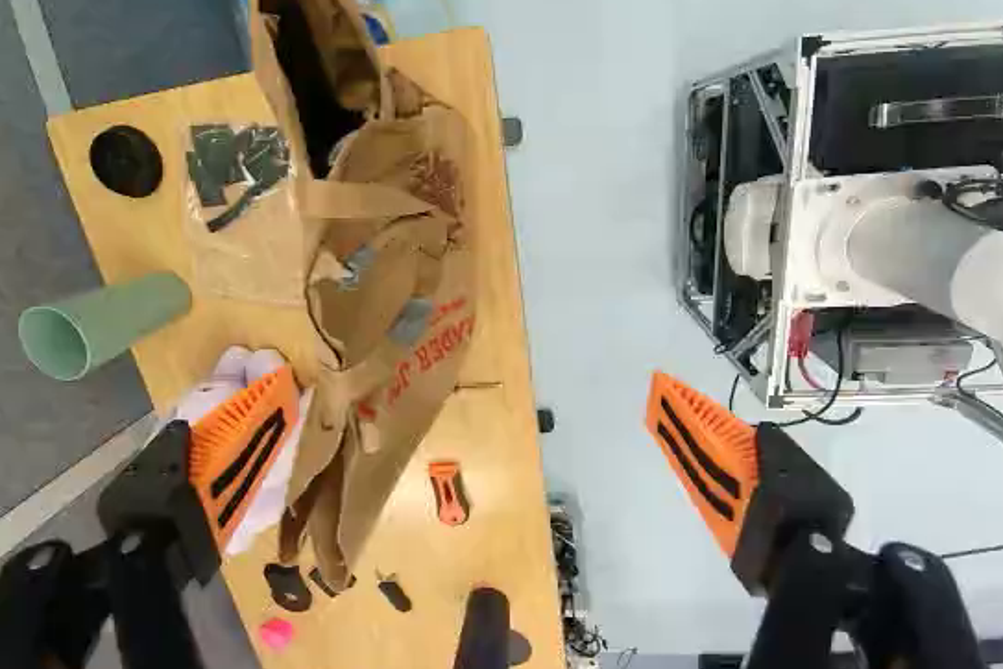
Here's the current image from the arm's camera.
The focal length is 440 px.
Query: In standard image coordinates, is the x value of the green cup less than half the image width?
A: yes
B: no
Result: A
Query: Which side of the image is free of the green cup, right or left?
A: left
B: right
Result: B
